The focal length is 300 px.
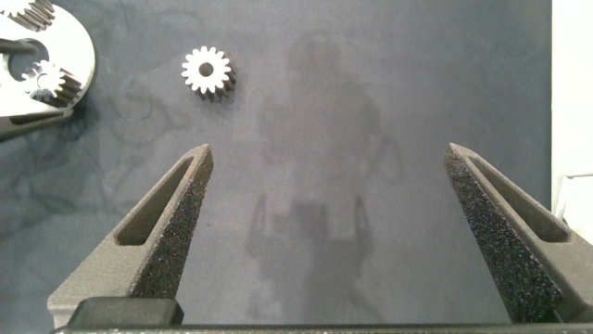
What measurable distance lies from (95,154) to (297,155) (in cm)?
22.0

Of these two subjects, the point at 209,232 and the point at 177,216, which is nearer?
the point at 177,216

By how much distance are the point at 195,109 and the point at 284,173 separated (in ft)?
0.399

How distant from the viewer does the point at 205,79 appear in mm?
304

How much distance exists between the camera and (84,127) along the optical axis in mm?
328

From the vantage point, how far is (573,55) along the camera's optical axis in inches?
13.83

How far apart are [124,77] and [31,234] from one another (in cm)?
19.3

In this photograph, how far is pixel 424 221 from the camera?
0.328 m

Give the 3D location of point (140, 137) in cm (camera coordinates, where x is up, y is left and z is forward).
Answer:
(3.3, 17.6, 32.8)

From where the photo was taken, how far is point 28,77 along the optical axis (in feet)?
0.994

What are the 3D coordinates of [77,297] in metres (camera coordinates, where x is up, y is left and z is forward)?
(-0.028, 0.048, 0.064)

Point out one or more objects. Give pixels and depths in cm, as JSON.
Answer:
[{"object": "smaller gear", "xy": [206, 69], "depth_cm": 31.3}]

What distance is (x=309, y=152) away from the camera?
331 mm

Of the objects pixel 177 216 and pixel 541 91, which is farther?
pixel 541 91

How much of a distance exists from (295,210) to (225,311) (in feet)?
0.418

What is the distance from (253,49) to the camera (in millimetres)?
341

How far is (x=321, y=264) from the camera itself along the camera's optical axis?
32.0cm
